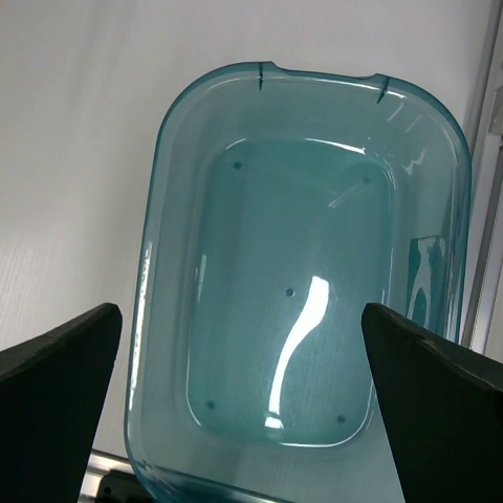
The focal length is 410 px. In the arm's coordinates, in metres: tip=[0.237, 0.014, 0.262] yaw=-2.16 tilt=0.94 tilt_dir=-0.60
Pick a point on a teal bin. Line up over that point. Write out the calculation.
Teal bin: pixel (309, 199)
Where the gripper would land: (240, 291)
Offset right in the picture: about 0.067 m
Offset up in the picture: about 0.090 m
Picture right, in the arm's axes = (cos(yaw), sin(yaw)) = (cos(-2.16), sin(-2.16)) = (-0.556, -0.831)
Picture up, in the arm's axes = (-sin(yaw), cos(yaw)) = (0.831, -0.556)
Move = offset right * picture right + offset up * picture up = 0.067 * (-0.556, -0.831) + 0.090 * (0.831, -0.556) = (0.038, -0.106) m
New position = tip + move = (0.237, 0.014) + (0.038, -0.106) = (0.275, -0.092) m
Length of the move = sqrt(0.038^2 + (-0.106)^2) = 0.113 m
Already lined up (within 0.02 m)? 0.113 >= 0.02, so no
